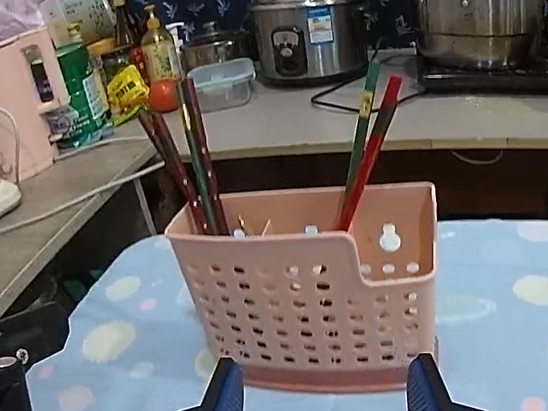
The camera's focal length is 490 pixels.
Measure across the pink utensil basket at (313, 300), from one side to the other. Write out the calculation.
Real size ≈ 15.9 cm
Edge pixels: (298, 189), (309, 391)
Size in the image = √((309 − 298)² + (391 − 189)²) = 202 px
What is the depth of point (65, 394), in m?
0.407
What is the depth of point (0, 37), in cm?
80.5
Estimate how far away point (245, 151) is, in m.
0.763
